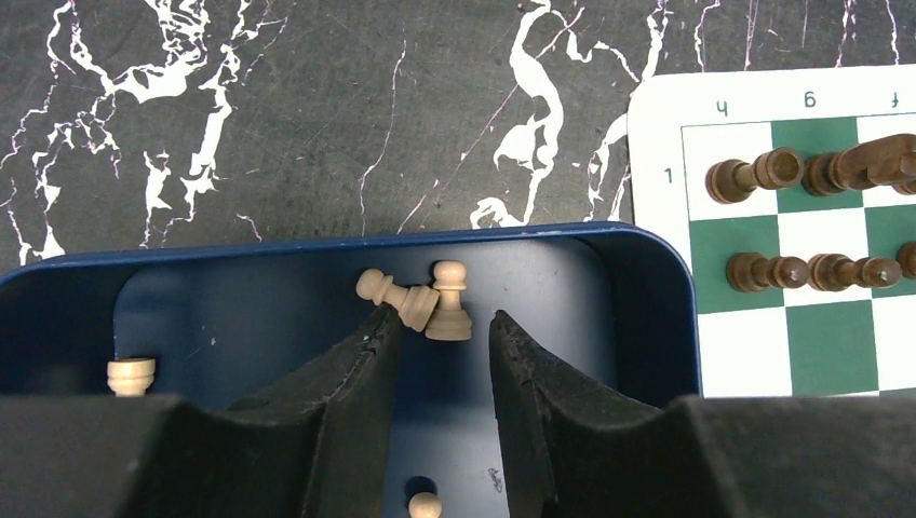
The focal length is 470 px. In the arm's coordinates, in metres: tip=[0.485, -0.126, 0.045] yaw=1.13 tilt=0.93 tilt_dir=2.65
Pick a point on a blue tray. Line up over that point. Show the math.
Blue tray: at (233, 312)
Spot straight below the gripper: (440, 316)
Gap right in the picture ≈ -0.074 m
Gap up in the picture ≈ 0.000 m
Picture right, in the arm's axes = (cos(yaw), sin(yaw)) = (cos(1.13), sin(1.13)) = (0.427, 0.904)
Picture up, in the arm's axes = (-sin(yaw), cos(yaw)) = (-0.904, 0.427)
Move = gap right · picture right + gap up · picture up = -0.074 · (0.427, 0.904) + 0.000 · (-0.904, 0.427) = (-0.032, -0.067) m
Target = tip + move = (0.485, -0.126) + (-0.032, -0.067) = (0.453, -0.193) m
Distance to move = √((-0.032)² + (-0.067)²) = 0.074 m
Lined up before moving (within 0.02 m)? 0.074 ≥ 0.02, so no
